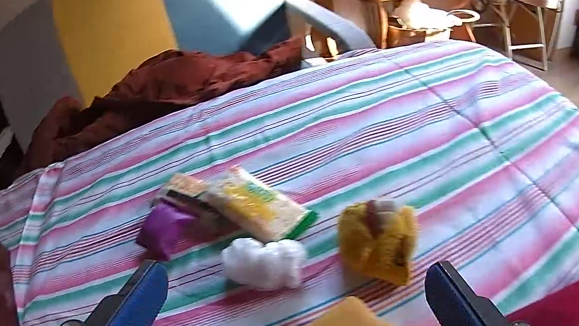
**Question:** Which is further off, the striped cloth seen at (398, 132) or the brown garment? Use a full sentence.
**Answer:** Checking the striped cloth seen at (398, 132) against the brown garment, the farther from the camera turns out to be the brown garment.

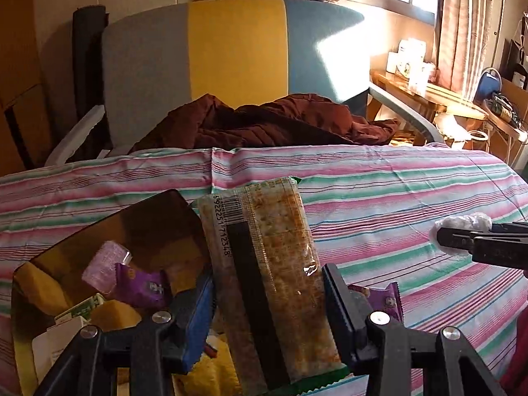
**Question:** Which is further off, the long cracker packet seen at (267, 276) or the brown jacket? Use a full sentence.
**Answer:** Checking the long cracker packet seen at (267, 276) against the brown jacket, the farther from the camera turns out to be the brown jacket.

